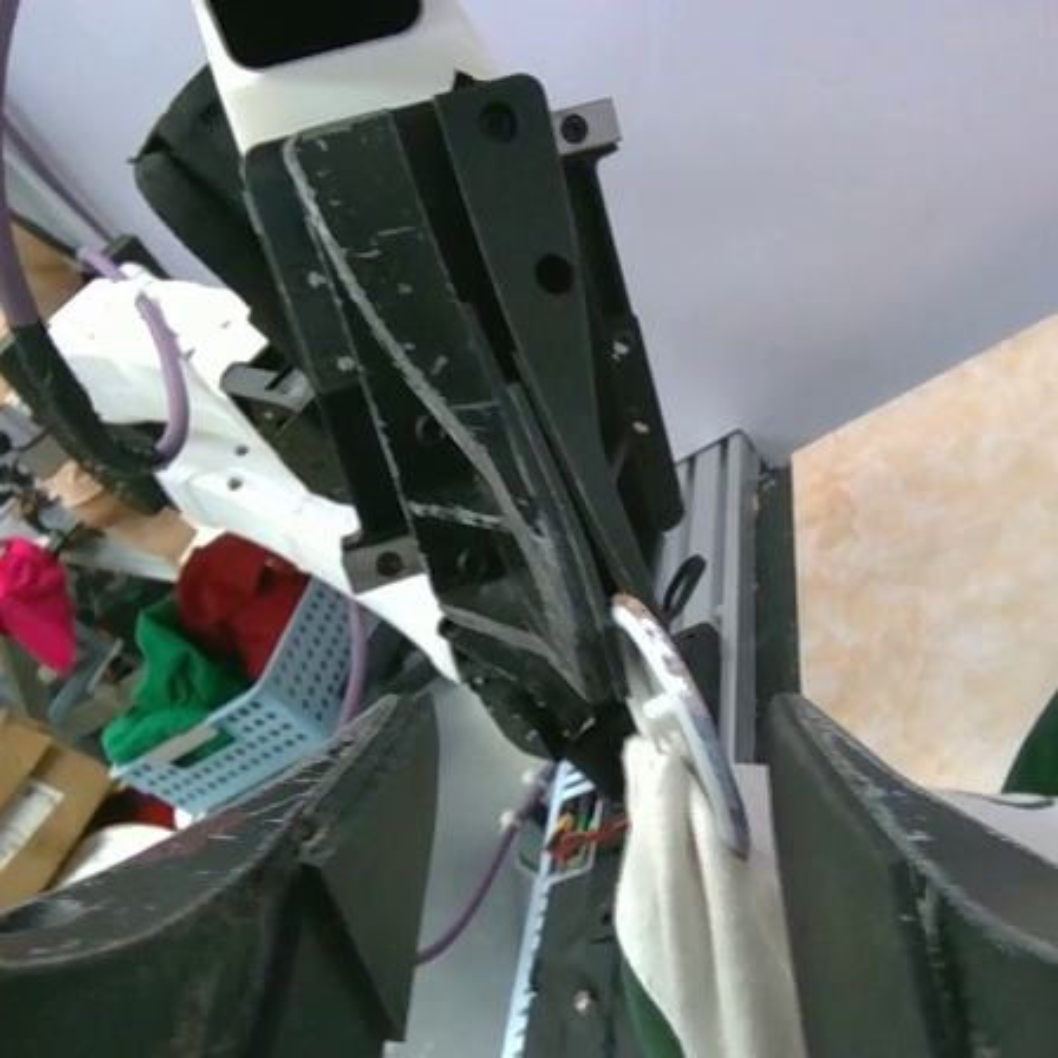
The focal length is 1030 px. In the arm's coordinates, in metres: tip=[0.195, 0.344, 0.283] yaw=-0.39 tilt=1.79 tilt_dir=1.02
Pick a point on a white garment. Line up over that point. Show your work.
White garment: at (702, 938)
Spot straight below the gripper: (629, 749)
Error right in the picture ~ 0.000 m
Error up in the picture ~ -0.025 m
Picture right, in the arm's axes = (cos(yaw), sin(yaw)) = (cos(-0.39), sin(-0.39)) = (0.925, -0.380)
Picture up, in the arm's axes = (-sin(yaw), cos(yaw)) = (0.380, 0.925)
Move = error right * picture right + error up * picture up = 0.000 * (0.925, -0.380) + (-0.025) * (0.380, 0.925) = (-0.010, -0.023) m
Target = tip + move = (0.195, 0.344) + (-0.010, -0.023) = (0.185, 0.321) m
Distance to move = sqrt((-0.010)**2 + (-0.023)**2) = 0.025 m
Lined up already (within 0.02 m)? 0.025 >= 0.02, so no
